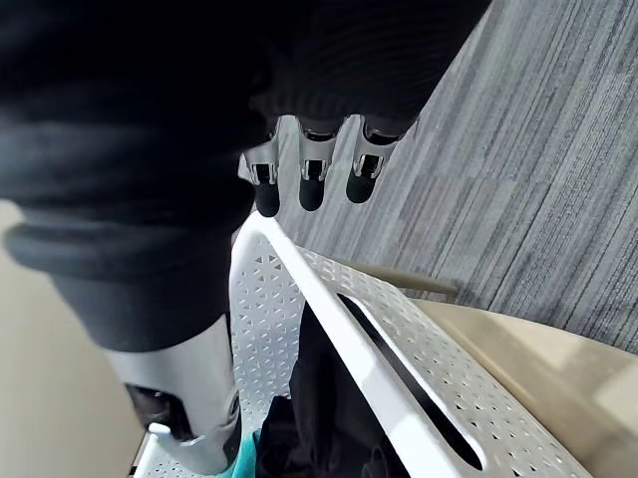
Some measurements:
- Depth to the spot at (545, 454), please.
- I'd say 5.8 inches.
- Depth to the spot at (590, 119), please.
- I'd say 21.2 inches.
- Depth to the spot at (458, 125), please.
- I'd say 30.8 inches.
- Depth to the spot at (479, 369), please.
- I'd say 7.9 inches.
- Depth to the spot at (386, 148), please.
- I'd say 5.3 inches.
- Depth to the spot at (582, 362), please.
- I'd say 6.8 inches.
